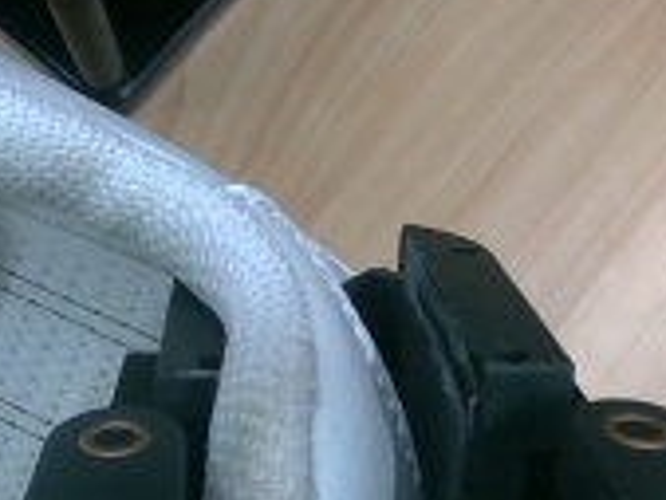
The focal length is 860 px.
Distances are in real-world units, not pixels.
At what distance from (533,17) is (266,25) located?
99mm

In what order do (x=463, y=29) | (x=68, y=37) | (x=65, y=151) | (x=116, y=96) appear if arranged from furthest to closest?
(x=463, y=29), (x=116, y=96), (x=68, y=37), (x=65, y=151)

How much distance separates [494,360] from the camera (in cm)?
8.2

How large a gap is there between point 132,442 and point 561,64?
0.28m

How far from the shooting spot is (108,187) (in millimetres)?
96

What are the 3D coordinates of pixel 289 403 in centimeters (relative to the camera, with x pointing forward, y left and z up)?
(8.1, 0.4, -1.5)

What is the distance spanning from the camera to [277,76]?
31.7 centimetres

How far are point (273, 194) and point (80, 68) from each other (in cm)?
7.9

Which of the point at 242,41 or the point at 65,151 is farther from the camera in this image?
the point at 242,41

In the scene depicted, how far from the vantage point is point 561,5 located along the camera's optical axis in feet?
1.09

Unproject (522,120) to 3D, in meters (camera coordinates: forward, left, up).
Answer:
(0.322, -0.068, 0.047)

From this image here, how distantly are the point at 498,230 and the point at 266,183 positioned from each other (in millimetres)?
85

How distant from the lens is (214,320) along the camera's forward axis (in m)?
0.10

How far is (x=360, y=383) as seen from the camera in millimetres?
88

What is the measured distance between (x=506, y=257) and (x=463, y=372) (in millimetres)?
233

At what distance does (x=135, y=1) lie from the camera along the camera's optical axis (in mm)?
307

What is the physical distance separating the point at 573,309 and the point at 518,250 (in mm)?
29

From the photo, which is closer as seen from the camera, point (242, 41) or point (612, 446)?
point (612, 446)

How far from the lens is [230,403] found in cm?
8.3

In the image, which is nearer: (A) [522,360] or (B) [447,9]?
(A) [522,360]

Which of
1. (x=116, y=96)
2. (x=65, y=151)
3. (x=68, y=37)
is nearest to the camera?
(x=65, y=151)

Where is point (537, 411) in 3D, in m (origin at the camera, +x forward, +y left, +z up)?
(0.081, -0.019, -0.015)

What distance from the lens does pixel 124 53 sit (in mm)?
301
